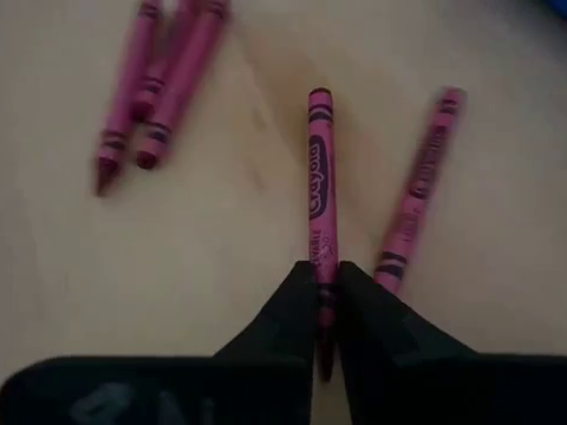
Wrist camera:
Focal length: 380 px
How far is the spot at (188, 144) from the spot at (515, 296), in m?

Approximately 0.112 m

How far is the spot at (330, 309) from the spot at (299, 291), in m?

Approximately 0.018 m

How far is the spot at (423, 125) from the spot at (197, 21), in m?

Approximately 0.095 m

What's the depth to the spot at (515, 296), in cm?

Approximately 10.6 cm

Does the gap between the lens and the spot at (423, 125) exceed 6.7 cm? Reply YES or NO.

YES

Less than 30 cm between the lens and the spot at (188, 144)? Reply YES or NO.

YES

